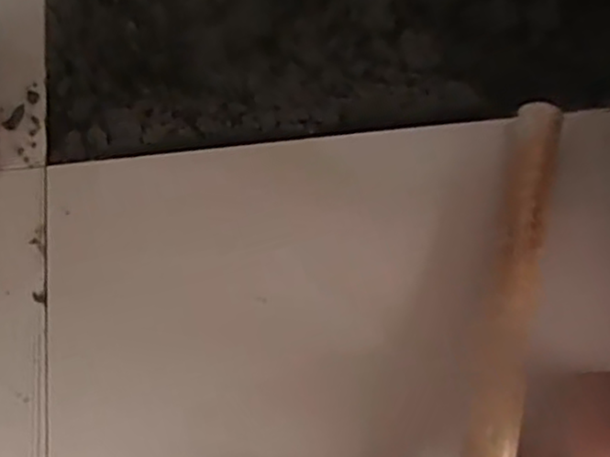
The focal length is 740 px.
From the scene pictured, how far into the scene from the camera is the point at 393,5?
534 millimetres

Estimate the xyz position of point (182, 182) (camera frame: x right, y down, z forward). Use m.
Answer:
(-0.082, -0.031, 0.484)

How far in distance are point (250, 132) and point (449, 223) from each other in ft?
0.456

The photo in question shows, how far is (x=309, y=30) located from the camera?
1.719 ft

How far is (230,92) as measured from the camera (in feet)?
1.695

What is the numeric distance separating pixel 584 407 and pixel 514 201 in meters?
0.116

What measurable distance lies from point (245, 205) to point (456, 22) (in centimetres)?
20.3

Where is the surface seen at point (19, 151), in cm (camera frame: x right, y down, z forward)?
(-19.5, -5.1, 47.7)

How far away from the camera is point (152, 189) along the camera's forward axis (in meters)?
0.480

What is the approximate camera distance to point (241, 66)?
531 millimetres

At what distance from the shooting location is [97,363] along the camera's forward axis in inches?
17.52

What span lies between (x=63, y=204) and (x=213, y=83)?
140 mm

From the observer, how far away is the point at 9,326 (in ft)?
1.459

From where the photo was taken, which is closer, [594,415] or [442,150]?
[594,415]

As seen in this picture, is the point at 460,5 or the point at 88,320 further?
the point at 460,5

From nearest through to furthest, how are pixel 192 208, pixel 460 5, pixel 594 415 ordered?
1. pixel 594 415
2. pixel 192 208
3. pixel 460 5

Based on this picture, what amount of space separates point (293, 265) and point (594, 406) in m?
0.175

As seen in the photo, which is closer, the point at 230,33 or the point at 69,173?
the point at 69,173

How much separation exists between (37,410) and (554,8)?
1.419 feet

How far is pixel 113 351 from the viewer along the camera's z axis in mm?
449

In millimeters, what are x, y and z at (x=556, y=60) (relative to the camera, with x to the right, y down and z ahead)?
(178, -124, 559)

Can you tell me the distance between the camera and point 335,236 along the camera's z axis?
489mm

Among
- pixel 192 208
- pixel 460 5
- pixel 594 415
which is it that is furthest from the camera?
pixel 460 5
